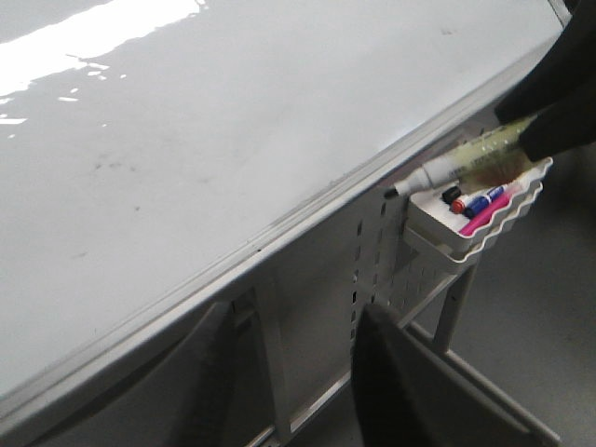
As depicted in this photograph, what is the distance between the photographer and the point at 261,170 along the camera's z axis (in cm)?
31.9

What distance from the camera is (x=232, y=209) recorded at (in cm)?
30.5

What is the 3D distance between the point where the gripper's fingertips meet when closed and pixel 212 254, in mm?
186

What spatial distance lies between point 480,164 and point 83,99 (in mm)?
228

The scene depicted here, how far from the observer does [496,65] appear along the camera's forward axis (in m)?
0.45

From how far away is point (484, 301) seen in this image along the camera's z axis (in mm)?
1335

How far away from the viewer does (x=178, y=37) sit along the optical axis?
31.1 cm

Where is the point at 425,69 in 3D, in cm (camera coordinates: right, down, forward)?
(11.2, -12.0, 40.7)

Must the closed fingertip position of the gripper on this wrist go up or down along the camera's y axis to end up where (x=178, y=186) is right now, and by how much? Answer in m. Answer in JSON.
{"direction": "up", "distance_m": 0.045}

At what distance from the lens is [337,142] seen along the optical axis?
0.35m

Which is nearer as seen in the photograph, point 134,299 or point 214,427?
point 214,427

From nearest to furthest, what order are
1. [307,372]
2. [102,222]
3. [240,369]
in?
[102,222] < [240,369] < [307,372]

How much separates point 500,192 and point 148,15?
44.8cm

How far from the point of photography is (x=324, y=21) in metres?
0.37

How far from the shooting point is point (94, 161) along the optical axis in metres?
0.27

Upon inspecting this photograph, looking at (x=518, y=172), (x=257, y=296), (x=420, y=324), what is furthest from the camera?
(x=420, y=324)

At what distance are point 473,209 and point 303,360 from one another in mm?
277

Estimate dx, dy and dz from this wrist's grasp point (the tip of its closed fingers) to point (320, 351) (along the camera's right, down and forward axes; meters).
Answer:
(0.029, 0.156, 0.477)

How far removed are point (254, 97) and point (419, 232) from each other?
12.23 inches

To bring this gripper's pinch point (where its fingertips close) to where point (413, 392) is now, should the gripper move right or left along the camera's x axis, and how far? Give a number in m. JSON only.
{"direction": "right", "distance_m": 0.019}

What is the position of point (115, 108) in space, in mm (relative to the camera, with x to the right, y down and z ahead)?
(-113, -59, 284)

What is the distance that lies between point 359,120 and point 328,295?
23.5cm

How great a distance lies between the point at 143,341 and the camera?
264 mm

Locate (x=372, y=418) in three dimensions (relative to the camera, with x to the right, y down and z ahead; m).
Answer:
(0.015, 0.044, 0.096)

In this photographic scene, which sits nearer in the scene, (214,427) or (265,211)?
(214,427)

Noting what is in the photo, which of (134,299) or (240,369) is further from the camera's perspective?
(240,369)
